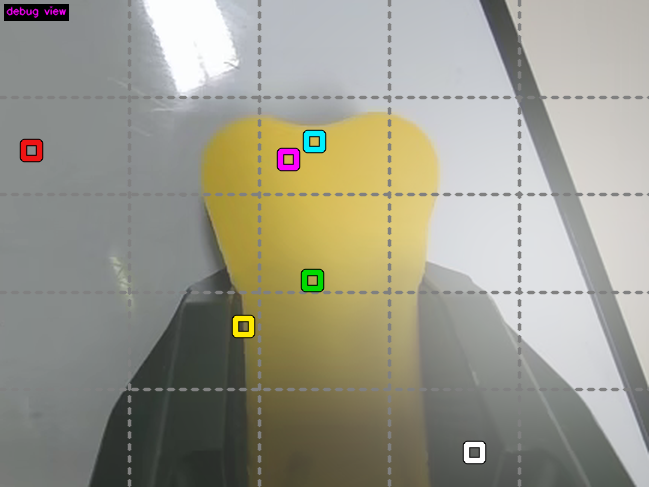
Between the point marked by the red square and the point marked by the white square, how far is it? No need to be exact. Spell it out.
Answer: eighty millimetres
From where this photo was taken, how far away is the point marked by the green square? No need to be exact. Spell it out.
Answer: eighty-five millimetres
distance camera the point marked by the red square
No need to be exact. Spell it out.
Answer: ninety-four millimetres
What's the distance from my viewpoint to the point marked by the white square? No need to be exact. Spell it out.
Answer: sixty-nine millimetres
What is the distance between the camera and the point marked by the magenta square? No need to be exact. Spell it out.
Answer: eighty-seven millimetres
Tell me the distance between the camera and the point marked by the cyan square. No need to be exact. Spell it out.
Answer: eighty-eight millimetres
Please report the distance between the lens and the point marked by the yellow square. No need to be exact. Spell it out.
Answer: eighty-three millimetres
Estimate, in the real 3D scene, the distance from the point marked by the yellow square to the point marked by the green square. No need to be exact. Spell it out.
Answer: eleven millimetres
